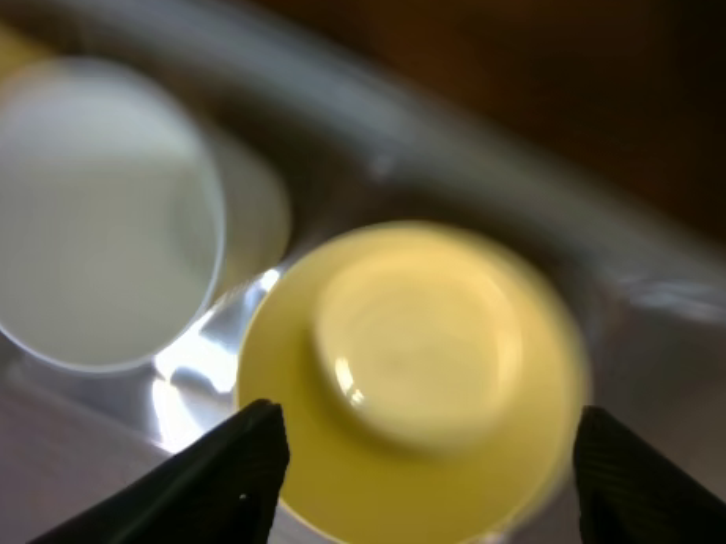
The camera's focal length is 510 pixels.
The TCP must translate sideways to align with the white cup located at [93, 234], by 9 cm left.
For the arm to point straight at the white cup located at [93, 234], its up/down shift in the gripper's own frame is 2 cm up.
